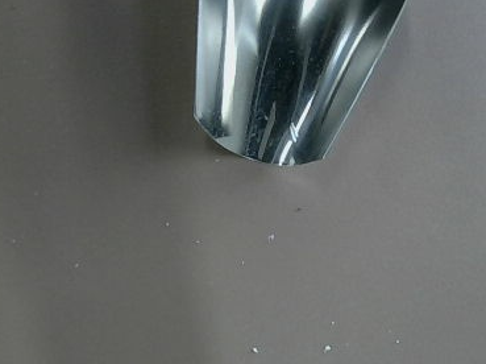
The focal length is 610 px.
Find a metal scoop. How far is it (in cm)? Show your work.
Position in the image: (302, 21)
Edges: (196, 23), (392, 29)
Apparent size = √((392 − 196)² + (29 − 23)²) = 196 px
True size ≈ 9.2 cm
Distance from the camera = focal length × true size ÷ apparent size = 610 × 9.2 ÷ 196 = 28.6 cm
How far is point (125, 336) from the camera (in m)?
0.334
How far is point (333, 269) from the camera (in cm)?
33.0
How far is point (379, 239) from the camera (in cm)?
32.8
